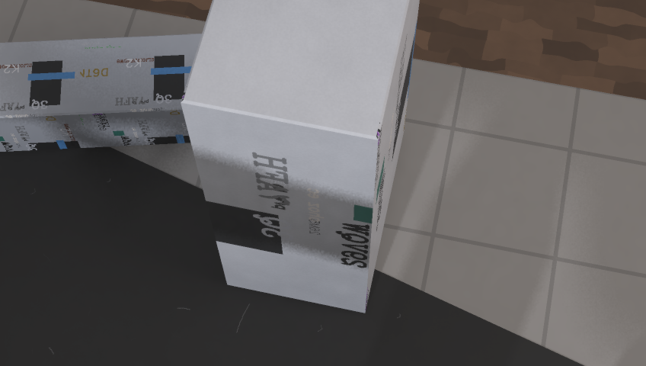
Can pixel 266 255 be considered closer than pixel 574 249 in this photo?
Yes

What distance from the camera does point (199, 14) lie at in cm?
164.4

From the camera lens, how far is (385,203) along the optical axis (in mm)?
498

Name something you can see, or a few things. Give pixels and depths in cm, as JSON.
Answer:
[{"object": "box", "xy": [300, 139], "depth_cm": 36.2}]

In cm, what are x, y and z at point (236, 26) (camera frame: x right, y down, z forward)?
(-2.8, -5.1, 36.8)

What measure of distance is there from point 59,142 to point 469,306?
20.7 cm

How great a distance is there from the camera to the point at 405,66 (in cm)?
43.4

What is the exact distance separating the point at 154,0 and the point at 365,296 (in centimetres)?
124.1

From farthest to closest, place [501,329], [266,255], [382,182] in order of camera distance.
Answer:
[501,329] > [266,255] > [382,182]

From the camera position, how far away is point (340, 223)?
417 millimetres

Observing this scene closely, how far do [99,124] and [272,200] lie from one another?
0.142 m

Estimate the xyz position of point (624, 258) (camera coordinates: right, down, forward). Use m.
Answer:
(0.138, 0.034, 0.516)

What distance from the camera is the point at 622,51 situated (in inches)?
63.37

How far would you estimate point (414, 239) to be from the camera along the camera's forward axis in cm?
52.1

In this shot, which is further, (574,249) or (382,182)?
(574,249)

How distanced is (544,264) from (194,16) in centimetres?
119.7

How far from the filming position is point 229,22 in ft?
1.208

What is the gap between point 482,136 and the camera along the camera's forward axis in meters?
0.543
